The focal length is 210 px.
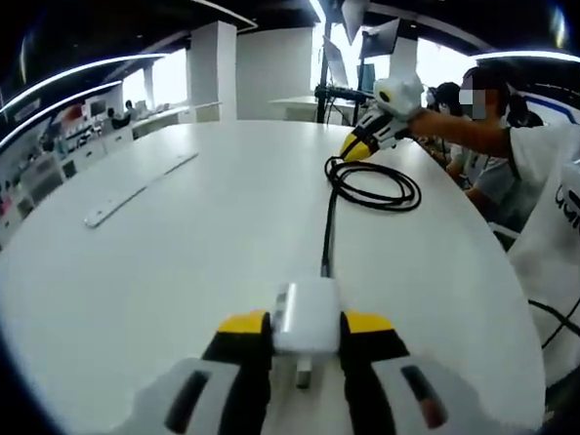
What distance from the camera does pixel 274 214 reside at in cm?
23.1

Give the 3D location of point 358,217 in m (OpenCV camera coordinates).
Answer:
(0.078, -0.001, 0.226)

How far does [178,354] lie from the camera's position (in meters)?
0.101

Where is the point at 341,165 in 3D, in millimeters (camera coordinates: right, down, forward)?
(86, -88, 332)

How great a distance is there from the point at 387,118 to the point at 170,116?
298.0 centimetres

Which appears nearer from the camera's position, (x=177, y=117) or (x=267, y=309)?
(x=267, y=309)

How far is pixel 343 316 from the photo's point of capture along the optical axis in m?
0.099

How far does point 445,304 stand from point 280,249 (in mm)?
158

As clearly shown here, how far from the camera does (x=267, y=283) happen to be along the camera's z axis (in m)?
0.156

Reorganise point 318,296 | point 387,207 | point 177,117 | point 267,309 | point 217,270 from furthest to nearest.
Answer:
point 177,117
point 387,207
point 217,270
point 267,309
point 318,296

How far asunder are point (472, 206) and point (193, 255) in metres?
0.413

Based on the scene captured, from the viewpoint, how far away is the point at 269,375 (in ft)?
0.317

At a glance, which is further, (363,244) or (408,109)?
(408,109)

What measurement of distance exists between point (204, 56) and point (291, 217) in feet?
15.502

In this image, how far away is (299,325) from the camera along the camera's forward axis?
0.087 m

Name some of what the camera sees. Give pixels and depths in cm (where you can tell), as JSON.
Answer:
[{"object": "black cable", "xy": [328, 218]}, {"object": "white charger adapter", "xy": [307, 316], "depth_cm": 9.1}, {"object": "white table", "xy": [180, 277], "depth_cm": 15.6}]

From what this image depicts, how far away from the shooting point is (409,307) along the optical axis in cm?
12.9

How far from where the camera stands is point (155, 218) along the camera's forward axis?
0.733ft
